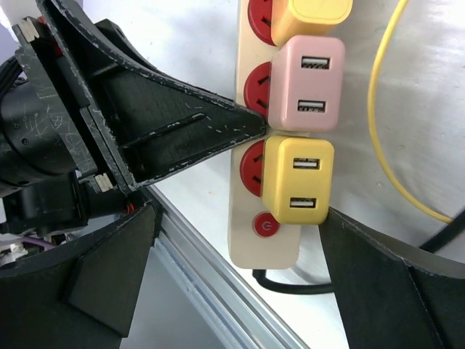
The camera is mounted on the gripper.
- If the photo were rotated 180 degrees, which side would the pink charger plug near <307, 68> end up on, left or right?
- left
- Does a band rising from the image's bottom edge touch the pink charger plug near <307, 68> before it touches the red round switch near <265, 225>?
- no
